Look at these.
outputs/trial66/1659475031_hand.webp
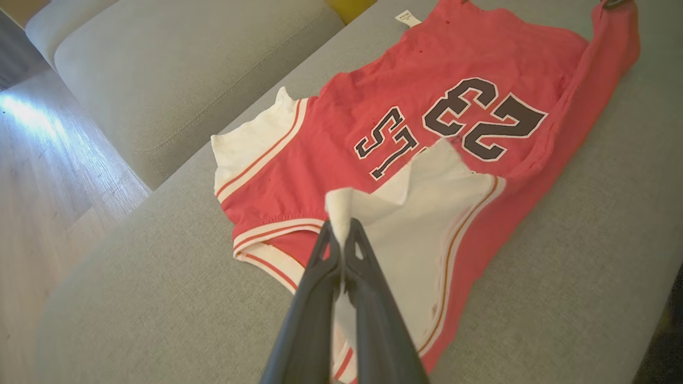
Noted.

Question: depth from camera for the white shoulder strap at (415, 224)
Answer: It's 13.7 cm away.

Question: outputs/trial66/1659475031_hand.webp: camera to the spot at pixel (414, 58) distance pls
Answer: Around 32.3 cm.

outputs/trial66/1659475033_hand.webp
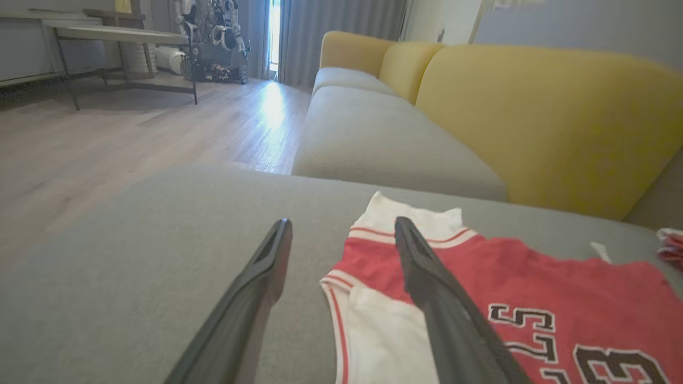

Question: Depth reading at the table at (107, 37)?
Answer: 141.3 cm, roughly.

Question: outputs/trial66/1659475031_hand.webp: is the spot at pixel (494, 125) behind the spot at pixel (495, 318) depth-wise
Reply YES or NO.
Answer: YES.

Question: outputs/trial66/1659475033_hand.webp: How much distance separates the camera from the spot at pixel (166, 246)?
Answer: Depth: 26.4 cm.

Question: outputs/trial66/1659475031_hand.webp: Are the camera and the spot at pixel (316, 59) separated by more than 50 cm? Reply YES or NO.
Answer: NO.

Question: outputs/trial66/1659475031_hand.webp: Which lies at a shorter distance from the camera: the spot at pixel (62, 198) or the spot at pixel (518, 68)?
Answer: Closer: the spot at pixel (518, 68)

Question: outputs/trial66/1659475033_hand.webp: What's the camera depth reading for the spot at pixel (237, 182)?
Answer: It's roughly 40.1 cm from the lens.

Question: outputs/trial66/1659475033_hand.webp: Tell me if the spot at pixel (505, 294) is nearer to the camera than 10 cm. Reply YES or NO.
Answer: NO.

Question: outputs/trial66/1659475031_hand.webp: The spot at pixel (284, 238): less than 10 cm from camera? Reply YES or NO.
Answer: NO.

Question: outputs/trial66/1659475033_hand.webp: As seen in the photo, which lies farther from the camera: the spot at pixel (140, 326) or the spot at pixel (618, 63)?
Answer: The spot at pixel (618, 63).

